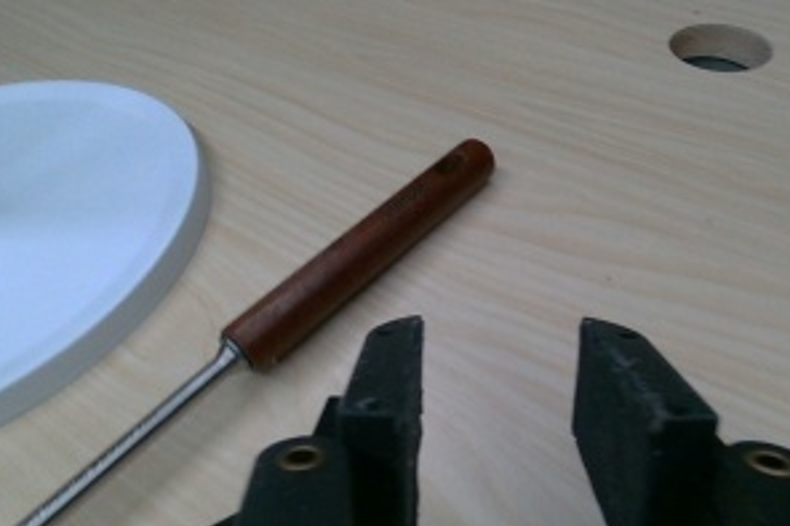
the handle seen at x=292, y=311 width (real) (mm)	16
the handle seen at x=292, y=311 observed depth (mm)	185
